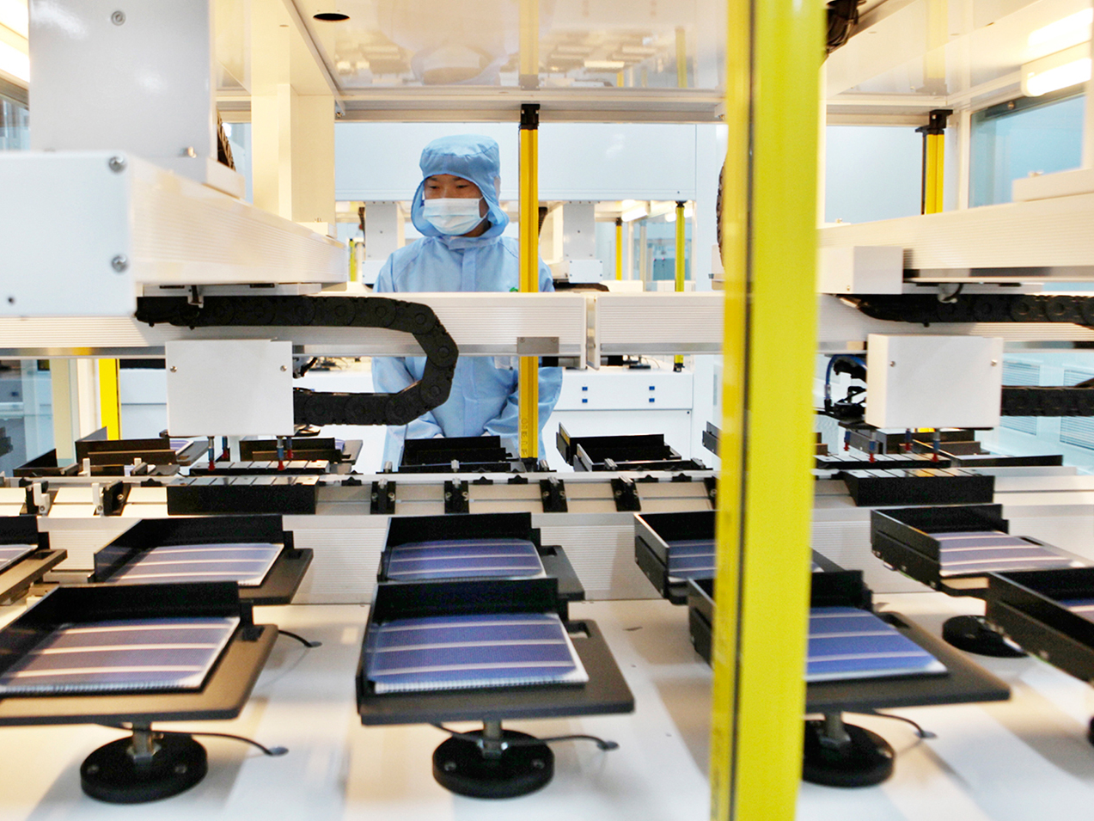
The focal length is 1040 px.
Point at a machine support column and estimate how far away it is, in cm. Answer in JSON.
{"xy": [528, 282], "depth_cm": 280.1}
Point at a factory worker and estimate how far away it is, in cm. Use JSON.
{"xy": [461, 269], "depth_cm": 316.2}
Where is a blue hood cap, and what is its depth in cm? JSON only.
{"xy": [467, 167], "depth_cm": 290.9}
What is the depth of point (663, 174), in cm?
352.1
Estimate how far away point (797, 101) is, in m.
0.92
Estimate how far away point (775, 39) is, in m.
0.92
